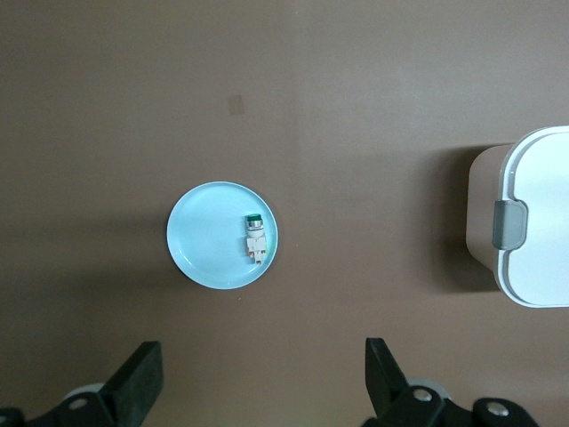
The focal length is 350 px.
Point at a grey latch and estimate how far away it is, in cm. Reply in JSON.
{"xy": [508, 222], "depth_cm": 43.5}
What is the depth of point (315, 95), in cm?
55.0
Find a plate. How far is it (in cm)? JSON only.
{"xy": [202, 237], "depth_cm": 58.4}
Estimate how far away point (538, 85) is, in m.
0.551
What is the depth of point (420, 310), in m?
0.620
